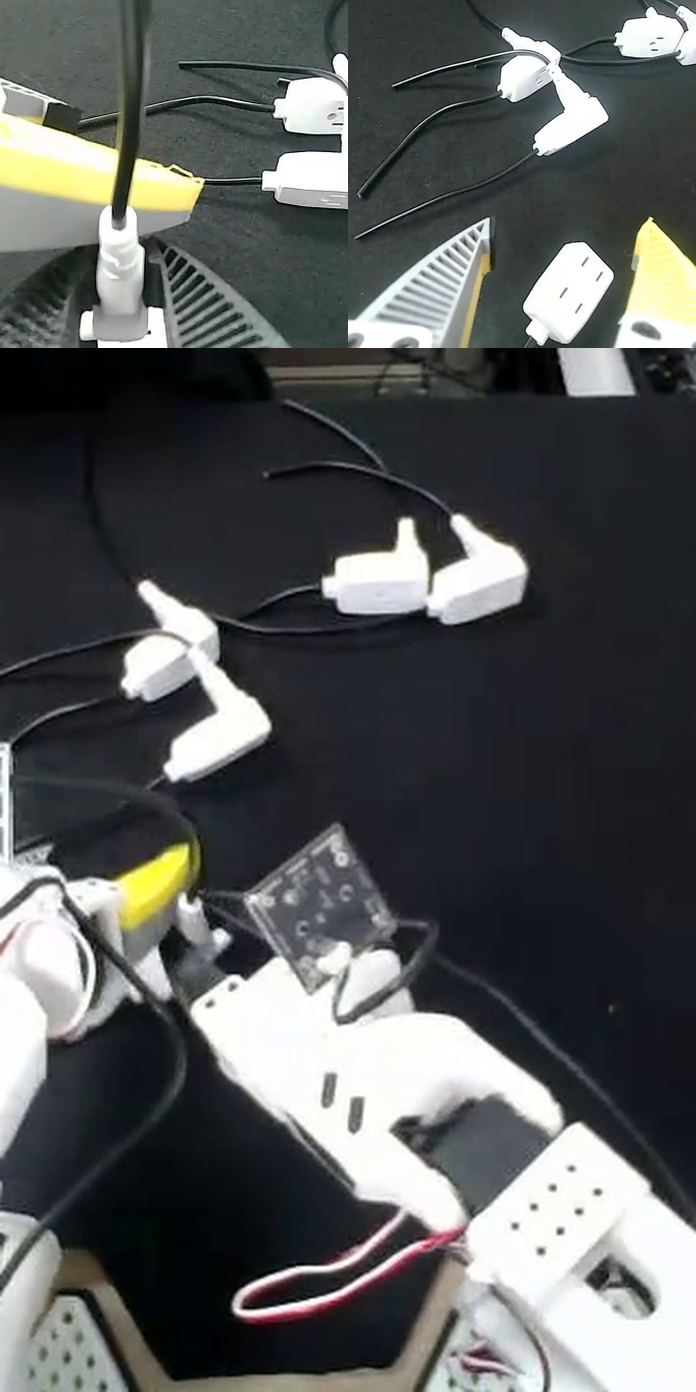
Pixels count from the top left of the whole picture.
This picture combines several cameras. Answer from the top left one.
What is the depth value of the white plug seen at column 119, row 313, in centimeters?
12.3 centimeters
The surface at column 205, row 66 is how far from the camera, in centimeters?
32.3 centimeters
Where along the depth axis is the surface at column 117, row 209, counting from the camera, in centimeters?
10.3 centimeters
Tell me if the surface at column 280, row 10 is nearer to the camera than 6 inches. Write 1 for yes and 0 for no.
0
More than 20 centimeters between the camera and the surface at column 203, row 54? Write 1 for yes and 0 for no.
1
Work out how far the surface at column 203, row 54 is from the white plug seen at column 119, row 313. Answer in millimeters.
248 millimeters
